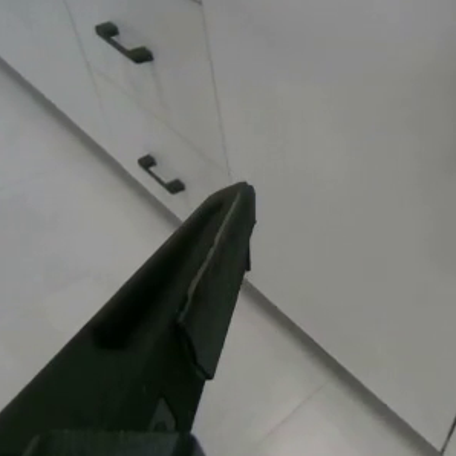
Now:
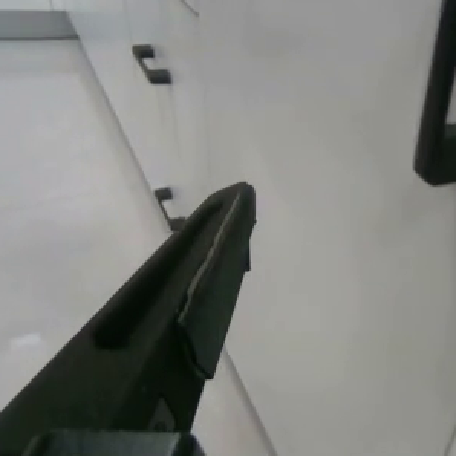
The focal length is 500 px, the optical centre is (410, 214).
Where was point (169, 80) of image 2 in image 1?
[150, 57]
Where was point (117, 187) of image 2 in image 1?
[66, 161]
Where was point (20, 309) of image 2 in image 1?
[33, 294]
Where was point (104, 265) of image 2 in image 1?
[93, 238]
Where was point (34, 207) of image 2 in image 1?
out of view
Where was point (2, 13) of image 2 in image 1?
out of view
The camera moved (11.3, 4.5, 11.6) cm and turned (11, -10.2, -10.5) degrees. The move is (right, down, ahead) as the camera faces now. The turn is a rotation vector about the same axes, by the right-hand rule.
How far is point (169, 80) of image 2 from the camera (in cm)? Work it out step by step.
In image 1: (150, 57)
Lens distortion: small
Without the rotation = (150, 57) rotated by (-11, 10.2, 10.5) degrees = (283, 132)
Disparity in x = 283 − 169 = 114 px
Pixels from centre = 283 − 410 = -127 px
Depth = (focal length × move right − pixels from centre × move ahead) ÷ disparity = (500 × 11.3 − (-127) × 11.6) ÷ 114 = (5650 − (-1473.2)) ÷ 114 = 7123.2 ÷ 114 = 62.5 cm
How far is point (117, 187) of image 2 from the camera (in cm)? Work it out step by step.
In image 1: (66, 161)
Lens distortion: too large to triangulate
Depth ≈ 109.2 cm
